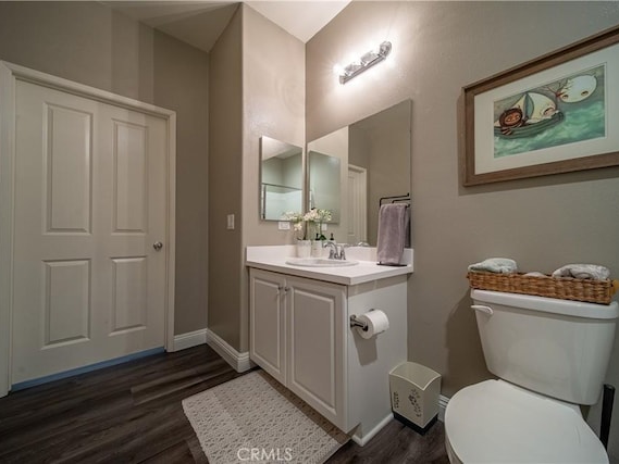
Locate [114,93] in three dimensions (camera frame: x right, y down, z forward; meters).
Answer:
(-1.42, -1.02, 1.90)

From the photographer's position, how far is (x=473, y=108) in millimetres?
1169

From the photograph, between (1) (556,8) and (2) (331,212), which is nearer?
(1) (556,8)

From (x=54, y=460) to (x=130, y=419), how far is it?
28cm

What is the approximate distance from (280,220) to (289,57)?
1376 millimetres

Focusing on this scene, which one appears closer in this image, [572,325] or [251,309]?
[572,325]

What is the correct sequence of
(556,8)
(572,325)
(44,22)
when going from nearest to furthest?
(572,325), (556,8), (44,22)

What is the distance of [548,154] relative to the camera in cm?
96

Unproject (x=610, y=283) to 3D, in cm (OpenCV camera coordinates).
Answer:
(96, 16, 75)

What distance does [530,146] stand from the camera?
1011 mm

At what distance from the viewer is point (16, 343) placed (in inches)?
63.6

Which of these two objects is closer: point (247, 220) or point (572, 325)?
point (572, 325)

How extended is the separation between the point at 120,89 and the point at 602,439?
10.6ft

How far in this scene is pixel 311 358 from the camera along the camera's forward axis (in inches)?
48.8

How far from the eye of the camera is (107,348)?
189 centimetres

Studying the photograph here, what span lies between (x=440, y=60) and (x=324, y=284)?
4.35ft

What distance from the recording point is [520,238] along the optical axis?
103cm

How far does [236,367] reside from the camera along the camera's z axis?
180cm

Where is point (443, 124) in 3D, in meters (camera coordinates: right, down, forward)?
(0.71, -0.57, 1.28)

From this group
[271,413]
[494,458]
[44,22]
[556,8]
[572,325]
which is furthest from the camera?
[44,22]

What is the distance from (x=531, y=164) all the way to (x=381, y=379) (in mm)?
1200

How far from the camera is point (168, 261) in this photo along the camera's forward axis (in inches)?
83.6

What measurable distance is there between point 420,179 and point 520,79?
572 mm
